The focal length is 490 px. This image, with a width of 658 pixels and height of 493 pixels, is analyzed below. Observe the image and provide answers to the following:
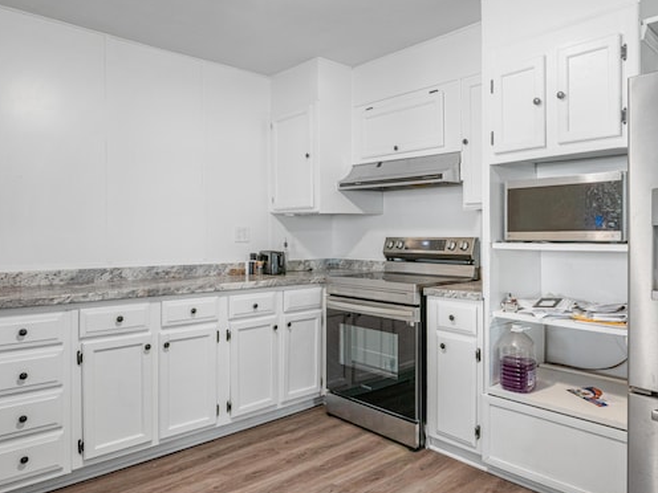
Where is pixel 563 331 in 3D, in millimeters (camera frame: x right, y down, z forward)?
(1293, 472, 2638)

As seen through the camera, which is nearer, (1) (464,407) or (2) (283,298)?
(1) (464,407)

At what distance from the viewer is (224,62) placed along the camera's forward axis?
3688 mm

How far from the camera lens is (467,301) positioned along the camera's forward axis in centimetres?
258

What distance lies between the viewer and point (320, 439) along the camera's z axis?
3.02 metres

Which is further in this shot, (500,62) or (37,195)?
(37,195)

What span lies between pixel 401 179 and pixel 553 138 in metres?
1.14

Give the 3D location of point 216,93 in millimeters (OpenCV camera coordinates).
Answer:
(-822, -1133, 3703)

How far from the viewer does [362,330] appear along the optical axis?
313 cm

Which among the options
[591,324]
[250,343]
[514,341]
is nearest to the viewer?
[591,324]

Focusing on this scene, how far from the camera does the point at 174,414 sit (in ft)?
9.44

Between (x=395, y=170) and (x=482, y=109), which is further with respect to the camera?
(x=395, y=170)

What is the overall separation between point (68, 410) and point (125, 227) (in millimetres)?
1208

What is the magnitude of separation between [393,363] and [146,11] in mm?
2483

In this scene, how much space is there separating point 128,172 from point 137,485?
1.88 meters

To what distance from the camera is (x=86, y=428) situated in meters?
2.58

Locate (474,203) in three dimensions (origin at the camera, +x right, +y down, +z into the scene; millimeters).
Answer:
(866, -257, 2878)

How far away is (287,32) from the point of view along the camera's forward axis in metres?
3.12

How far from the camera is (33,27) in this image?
2.97 metres

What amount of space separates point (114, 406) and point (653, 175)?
106 inches

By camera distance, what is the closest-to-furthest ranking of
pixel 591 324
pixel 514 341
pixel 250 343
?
pixel 591 324, pixel 514 341, pixel 250 343

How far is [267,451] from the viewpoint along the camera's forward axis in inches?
114

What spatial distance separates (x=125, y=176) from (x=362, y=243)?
181 cm
